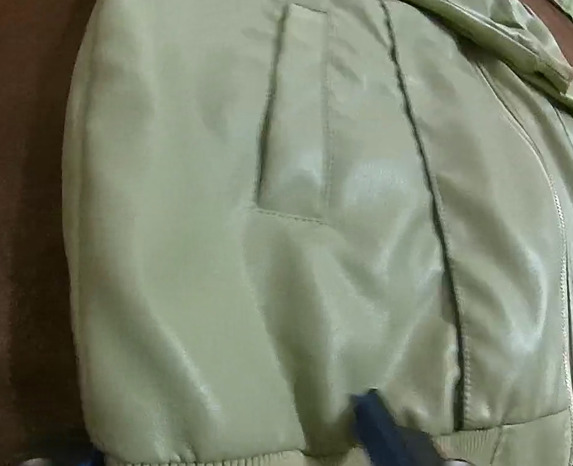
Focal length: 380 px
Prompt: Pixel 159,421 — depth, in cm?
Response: 8 cm

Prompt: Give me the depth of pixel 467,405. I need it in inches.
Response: 5 in

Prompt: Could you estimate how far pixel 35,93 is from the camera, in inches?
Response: 5 in

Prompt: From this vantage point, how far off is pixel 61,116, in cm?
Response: 13 cm

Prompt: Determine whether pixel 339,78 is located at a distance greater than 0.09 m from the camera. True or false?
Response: true

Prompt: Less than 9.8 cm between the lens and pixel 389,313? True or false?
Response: false

